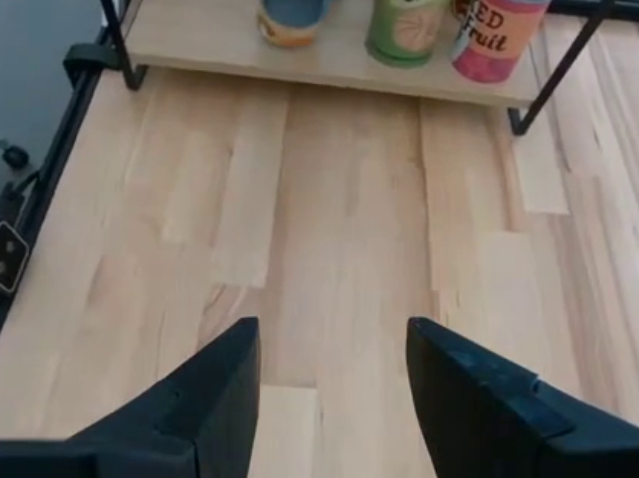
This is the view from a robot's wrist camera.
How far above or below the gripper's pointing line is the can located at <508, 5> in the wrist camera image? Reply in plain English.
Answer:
Estimate: 4.1 inches up.
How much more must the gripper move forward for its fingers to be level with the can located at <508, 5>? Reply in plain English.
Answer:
14.3 inches or so.
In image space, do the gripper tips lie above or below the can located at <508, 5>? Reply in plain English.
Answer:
The gripper tips appear below the can located at <508, 5> in the image.
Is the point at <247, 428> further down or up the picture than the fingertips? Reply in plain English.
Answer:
In the picture, the point at <247, 428> appears further down.
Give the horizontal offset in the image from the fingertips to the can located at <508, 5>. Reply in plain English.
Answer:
Should be 6.7 inches right.
